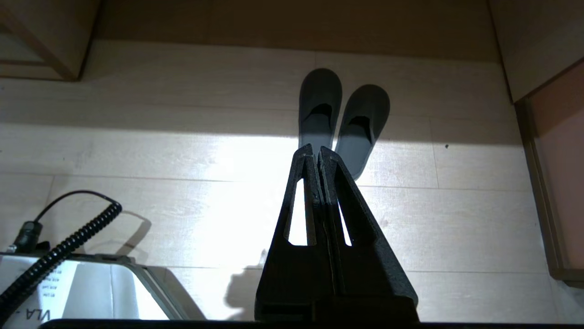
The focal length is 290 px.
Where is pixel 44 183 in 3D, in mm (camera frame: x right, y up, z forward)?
(-573, -44, 669)

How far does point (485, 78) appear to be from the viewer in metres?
0.83

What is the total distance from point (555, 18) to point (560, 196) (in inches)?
16.55

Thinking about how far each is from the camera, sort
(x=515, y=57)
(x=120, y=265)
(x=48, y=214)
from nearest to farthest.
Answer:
(x=120, y=265) → (x=48, y=214) → (x=515, y=57)

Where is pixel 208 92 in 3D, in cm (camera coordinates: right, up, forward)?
(-22.1, 18.9, 76.6)

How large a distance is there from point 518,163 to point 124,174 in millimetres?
988

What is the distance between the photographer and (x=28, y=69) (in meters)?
0.70

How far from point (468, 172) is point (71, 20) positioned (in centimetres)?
104.8

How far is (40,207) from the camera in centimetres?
65.4

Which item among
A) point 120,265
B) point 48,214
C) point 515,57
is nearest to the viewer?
point 120,265

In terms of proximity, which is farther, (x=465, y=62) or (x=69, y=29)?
(x=465, y=62)

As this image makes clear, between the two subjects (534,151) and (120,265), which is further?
(534,151)

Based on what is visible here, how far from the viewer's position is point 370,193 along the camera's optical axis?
713mm

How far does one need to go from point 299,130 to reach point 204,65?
0.31 metres

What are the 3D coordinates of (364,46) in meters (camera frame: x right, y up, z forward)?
(0.201, 0.335, 0.838)

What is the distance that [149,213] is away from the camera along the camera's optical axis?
666 mm

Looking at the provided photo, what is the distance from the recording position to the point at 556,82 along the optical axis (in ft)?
2.29

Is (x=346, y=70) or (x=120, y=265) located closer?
(x=120, y=265)

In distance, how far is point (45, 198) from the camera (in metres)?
0.66

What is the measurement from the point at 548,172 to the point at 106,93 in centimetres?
112.1

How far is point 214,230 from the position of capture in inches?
26.18

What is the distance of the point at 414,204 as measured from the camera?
2.336 ft

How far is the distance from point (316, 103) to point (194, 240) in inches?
16.80
